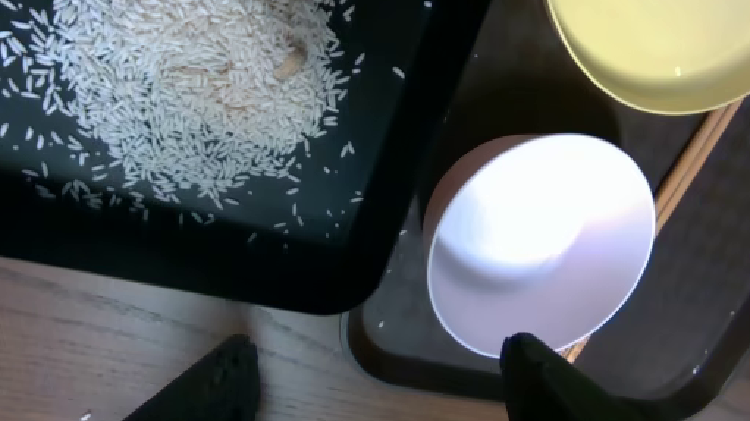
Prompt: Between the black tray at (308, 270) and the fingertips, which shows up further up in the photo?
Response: the black tray at (308, 270)

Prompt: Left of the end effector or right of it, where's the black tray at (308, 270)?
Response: left

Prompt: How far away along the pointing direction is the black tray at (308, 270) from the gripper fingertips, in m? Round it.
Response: 0.13 meters

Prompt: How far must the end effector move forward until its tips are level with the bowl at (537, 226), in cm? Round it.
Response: 17 centimeters

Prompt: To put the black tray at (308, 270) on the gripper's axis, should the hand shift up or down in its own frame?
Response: down

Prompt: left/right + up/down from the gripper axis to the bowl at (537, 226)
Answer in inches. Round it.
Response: 4 inches right; 3 inches down

